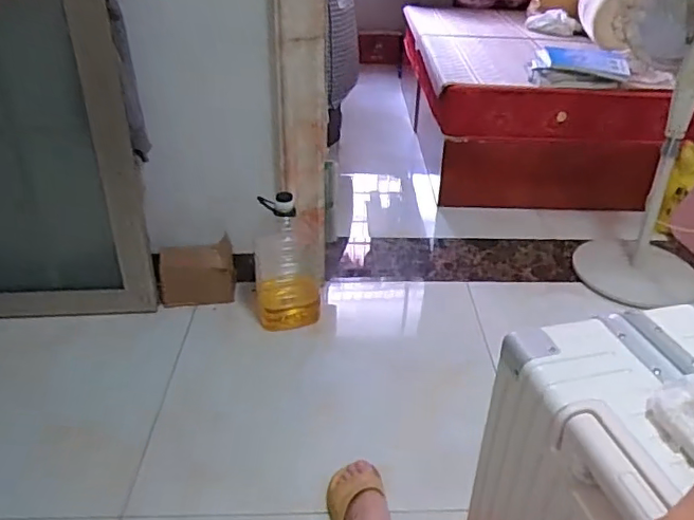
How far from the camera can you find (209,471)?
4.746 feet

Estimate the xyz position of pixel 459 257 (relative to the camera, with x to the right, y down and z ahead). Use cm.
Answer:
(37.9, -0.9, 197.7)

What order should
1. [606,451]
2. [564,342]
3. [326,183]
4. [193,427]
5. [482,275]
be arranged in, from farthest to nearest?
[482,275]
[326,183]
[193,427]
[564,342]
[606,451]

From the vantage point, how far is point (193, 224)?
64.67 inches

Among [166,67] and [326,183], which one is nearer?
[166,67]

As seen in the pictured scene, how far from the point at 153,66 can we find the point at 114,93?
0.385ft

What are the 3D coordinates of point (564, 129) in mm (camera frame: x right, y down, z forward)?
(804, -483, 2154)

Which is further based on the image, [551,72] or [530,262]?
[551,72]

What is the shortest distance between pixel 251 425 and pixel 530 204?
130.6cm

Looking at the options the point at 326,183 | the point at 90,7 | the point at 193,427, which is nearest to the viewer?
the point at 90,7

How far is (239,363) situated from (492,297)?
0.768 metres

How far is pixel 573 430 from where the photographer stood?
0.492m

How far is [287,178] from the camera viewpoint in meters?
1.592

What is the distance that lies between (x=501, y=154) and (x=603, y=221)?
446mm

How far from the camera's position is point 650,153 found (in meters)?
2.038

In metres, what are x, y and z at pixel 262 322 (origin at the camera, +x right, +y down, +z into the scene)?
(-0.228, 0.171, 1.630)

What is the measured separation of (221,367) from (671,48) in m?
1.512

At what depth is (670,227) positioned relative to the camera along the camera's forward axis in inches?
82.06

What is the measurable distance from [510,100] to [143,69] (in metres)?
1.316

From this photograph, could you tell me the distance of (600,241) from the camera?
1968 millimetres

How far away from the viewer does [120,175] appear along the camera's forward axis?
4.767ft

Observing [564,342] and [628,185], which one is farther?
[628,185]

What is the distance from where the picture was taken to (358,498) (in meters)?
1.077
